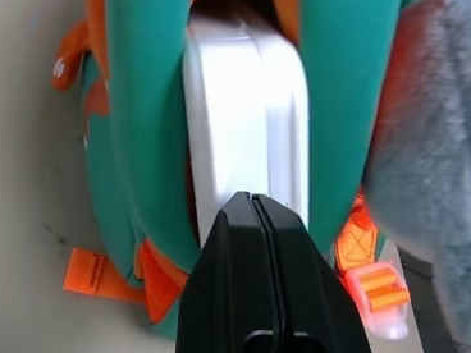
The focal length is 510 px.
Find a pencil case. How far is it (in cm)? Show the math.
Location: (247, 119)
Opposite edges: (189, 131), (307, 121)
Size in pixels = sqrt((307 - 189)**2 + (131 - 121)**2) = 118 px
Real size ~ 3.2 cm
Depth = focal length * real size / size in pixels = 510 * 3.2 / 118 = 13.8 cm
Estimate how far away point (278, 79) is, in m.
0.131
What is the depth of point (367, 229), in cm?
23.8
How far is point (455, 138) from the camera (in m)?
0.122
